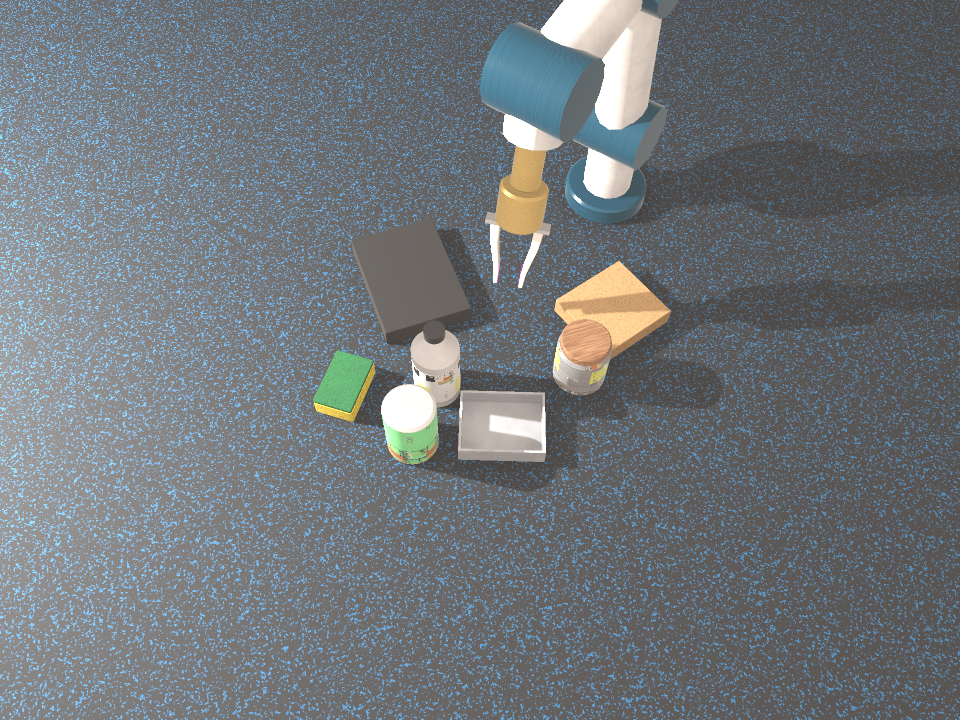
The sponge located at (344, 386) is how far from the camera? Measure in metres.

~1.2 meters.

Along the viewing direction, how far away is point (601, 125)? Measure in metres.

~1.3 meters.

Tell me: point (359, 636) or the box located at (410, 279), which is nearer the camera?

Point (359, 636).

